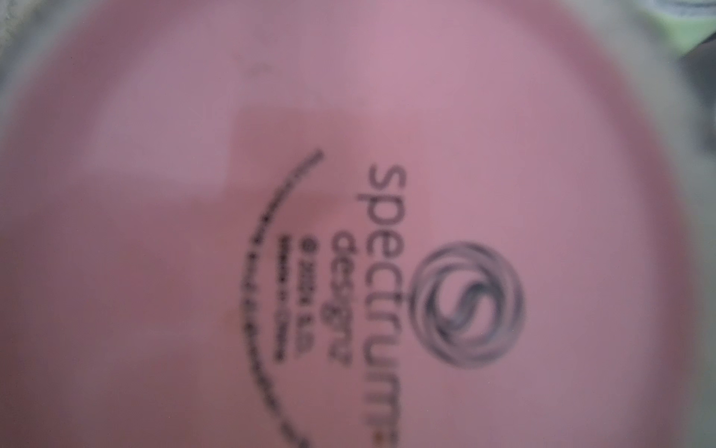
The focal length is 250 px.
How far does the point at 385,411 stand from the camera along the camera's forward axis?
4.4cm

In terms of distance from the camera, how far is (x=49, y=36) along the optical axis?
0.051 m

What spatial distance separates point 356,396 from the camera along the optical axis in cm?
4.4
